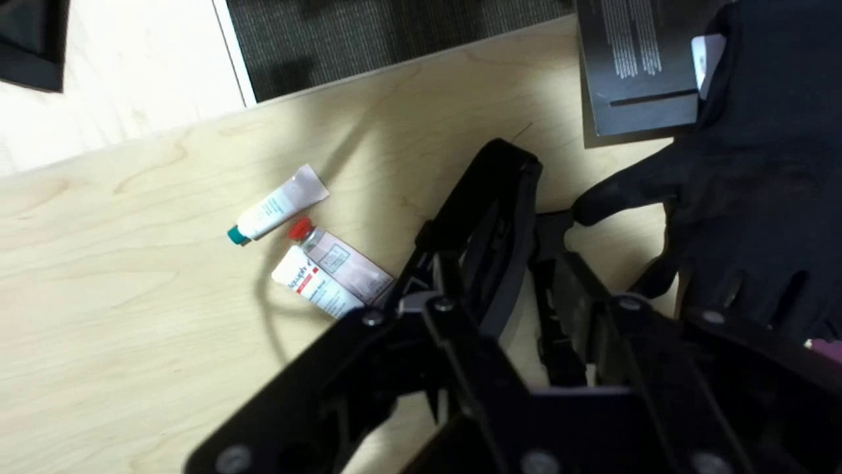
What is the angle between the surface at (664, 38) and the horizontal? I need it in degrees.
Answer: approx. 15 deg
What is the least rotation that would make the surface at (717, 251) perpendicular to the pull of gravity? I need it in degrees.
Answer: approx. 55 deg
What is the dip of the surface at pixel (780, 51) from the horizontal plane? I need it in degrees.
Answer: approx. 19 deg
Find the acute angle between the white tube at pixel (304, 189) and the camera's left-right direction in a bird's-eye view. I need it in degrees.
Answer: approx. 32 deg
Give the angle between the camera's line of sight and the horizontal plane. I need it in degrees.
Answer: approx. 75 deg
